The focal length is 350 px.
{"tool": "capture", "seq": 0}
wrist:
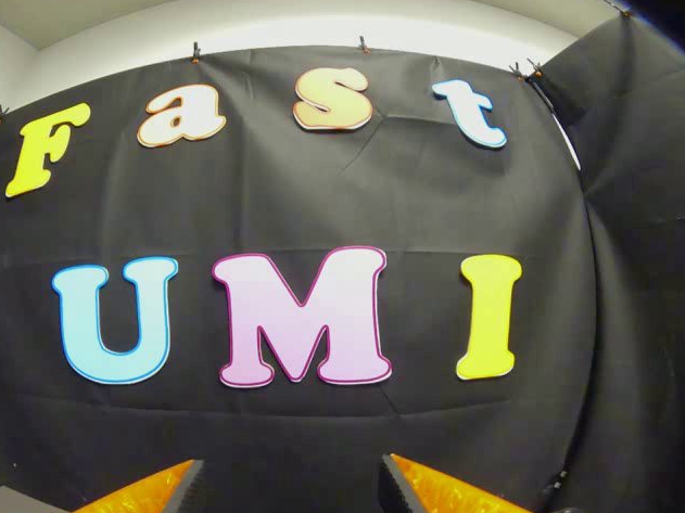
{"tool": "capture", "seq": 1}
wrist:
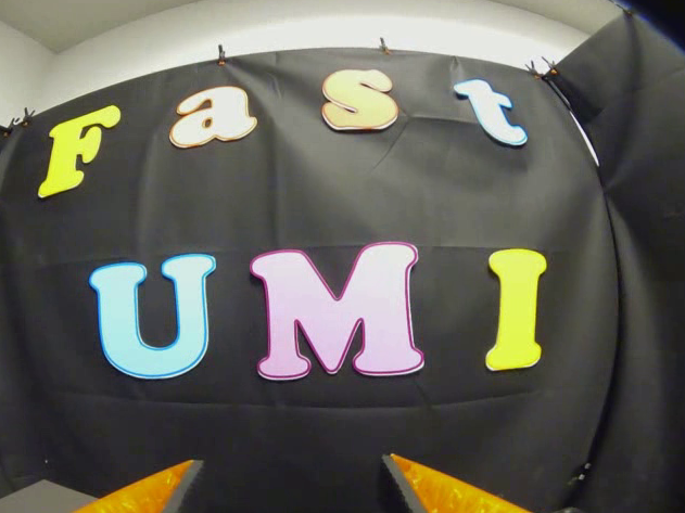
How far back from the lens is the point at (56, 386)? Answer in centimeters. 63.9 cm
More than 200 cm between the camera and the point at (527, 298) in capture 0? no
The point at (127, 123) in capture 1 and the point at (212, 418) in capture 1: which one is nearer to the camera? the point at (212, 418) in capture 1
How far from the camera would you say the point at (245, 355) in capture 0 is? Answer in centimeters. 65.8 cm
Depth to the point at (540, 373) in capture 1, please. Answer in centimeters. 70.1 cm
